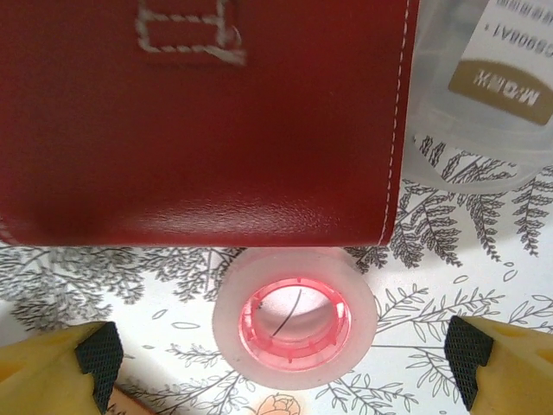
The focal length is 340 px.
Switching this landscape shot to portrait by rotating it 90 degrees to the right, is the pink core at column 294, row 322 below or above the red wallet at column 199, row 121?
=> below
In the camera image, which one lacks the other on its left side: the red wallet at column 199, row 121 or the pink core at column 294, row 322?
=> the red wallet
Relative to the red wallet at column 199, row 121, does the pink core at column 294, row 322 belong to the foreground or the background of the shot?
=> the background
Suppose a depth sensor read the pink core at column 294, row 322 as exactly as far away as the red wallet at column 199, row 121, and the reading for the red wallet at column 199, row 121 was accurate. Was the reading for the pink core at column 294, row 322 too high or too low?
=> too low
